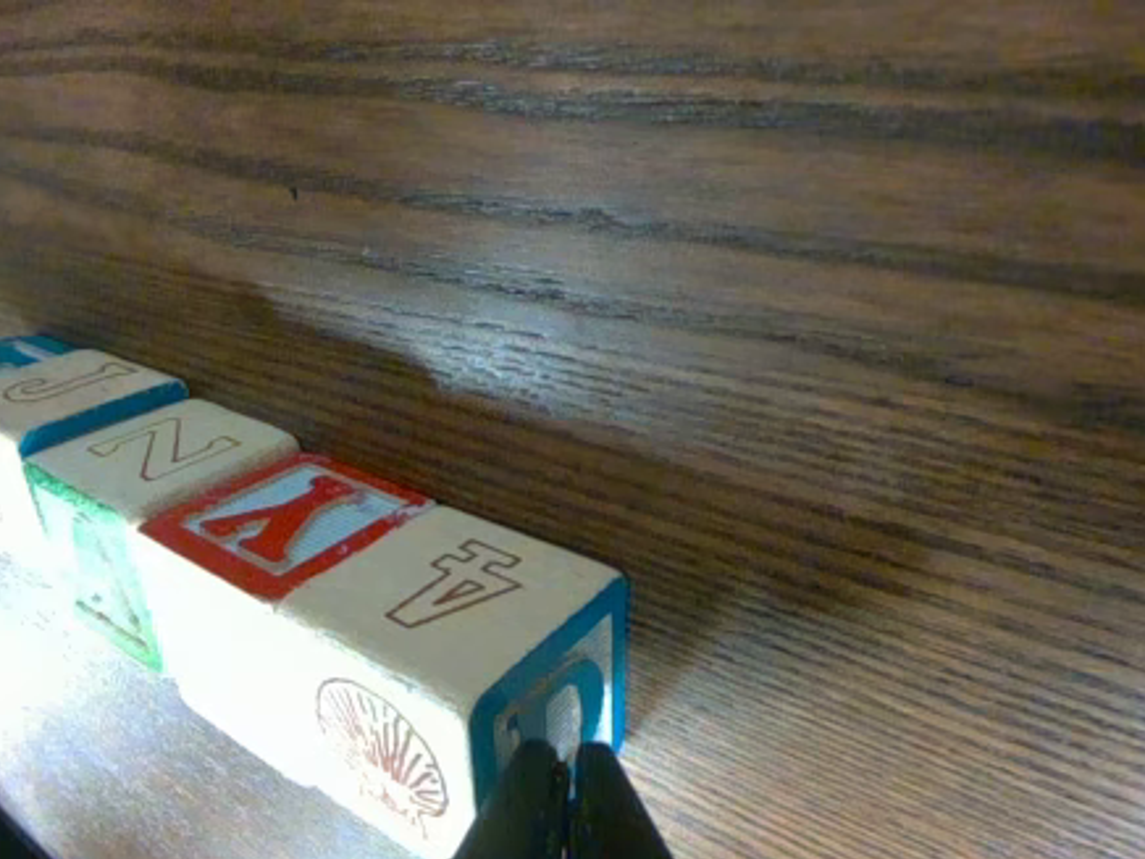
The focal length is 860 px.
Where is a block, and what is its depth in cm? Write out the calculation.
Location: (132, 468)
Opposite edges: (74, 597), (195, 400)
Size in pixels = √((195 − 74)² + (597 − 400)²) = 231 px
True size ≈ 3.6 cm
Depth = focal length × true size / size in pixels = 860 × 3.6 / 231 = 13.4 cm
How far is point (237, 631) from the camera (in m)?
0.10
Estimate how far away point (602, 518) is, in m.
0.10
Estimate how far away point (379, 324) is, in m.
0.12
